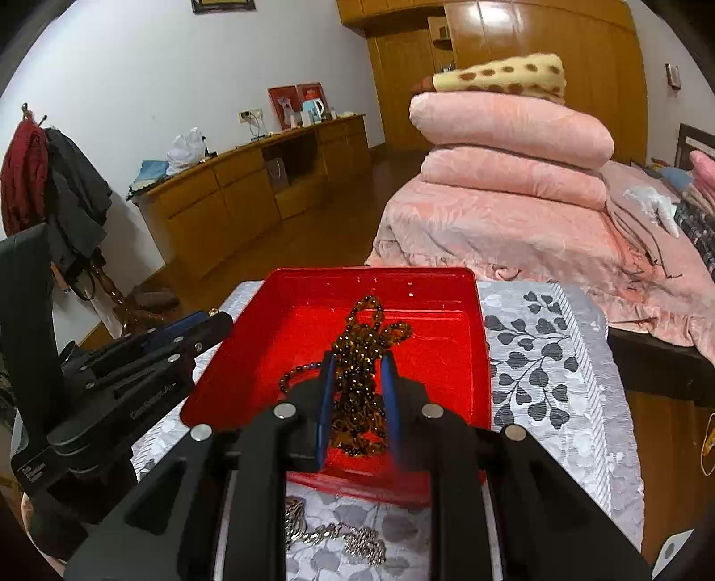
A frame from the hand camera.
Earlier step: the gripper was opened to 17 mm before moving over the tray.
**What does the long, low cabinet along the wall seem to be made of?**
It seems to be made of wood.

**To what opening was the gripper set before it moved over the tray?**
It was set to an opening of 17 mm.

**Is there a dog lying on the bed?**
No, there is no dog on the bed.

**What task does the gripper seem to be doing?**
It seems to be picking up or putting down strings of beads at a red tray.

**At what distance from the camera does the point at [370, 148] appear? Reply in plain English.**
Estimated at 335.5 centimetres.

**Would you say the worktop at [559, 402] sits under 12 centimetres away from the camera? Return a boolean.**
false

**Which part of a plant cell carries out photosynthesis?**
The chloroplast

